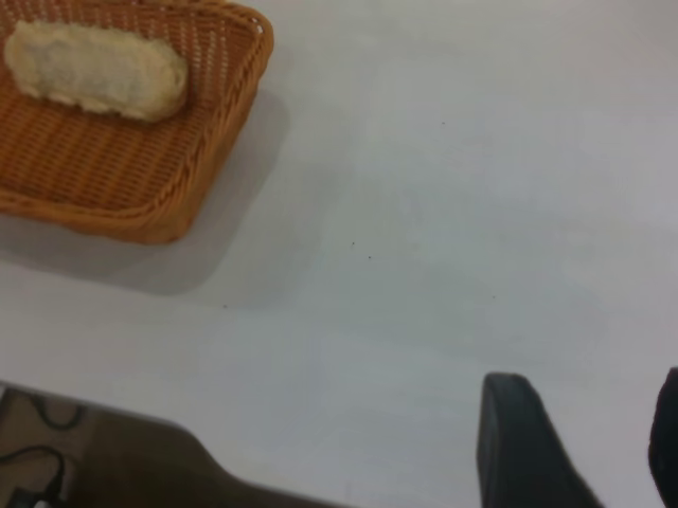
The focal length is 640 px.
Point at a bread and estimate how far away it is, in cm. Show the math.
Position in the image: (100, 69)
Edges: (89, 110), (102, 29)
Size in the image = √((102 − 89)² + (110 − 29)²) = 82 px
Actual size ≈ 6.2 cm
Distance from the camera = focal length × actual size ÷ size in the image = 640 × 6.2 ÷ 82 = 48.4 cm
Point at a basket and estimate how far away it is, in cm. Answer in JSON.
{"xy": [113, 177], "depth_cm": 49.5}
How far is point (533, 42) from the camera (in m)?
0.57
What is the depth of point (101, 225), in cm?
40.0
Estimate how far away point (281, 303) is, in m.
0.45
